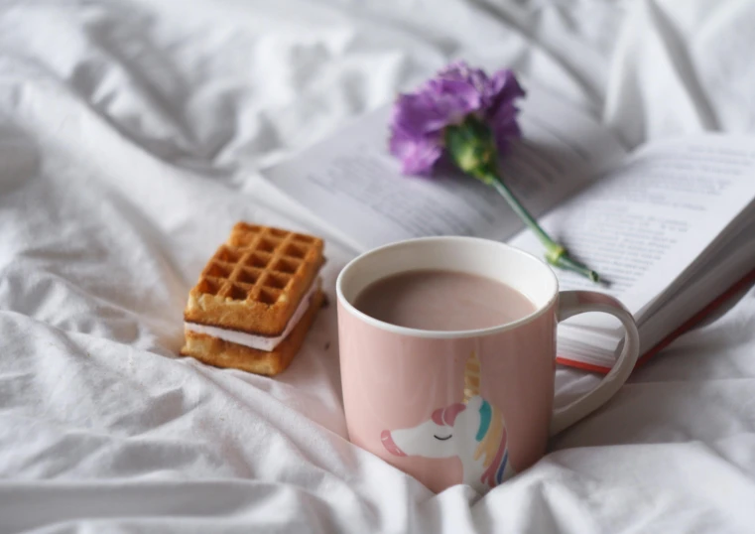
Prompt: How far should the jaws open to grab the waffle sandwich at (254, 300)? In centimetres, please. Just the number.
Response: 5.5

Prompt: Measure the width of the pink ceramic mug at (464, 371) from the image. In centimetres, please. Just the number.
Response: 9.9

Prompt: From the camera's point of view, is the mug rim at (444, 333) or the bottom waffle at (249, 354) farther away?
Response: bottom waffle

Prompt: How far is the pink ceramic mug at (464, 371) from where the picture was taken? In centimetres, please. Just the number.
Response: 46.8

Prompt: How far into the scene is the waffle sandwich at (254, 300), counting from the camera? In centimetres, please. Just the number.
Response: 56.3

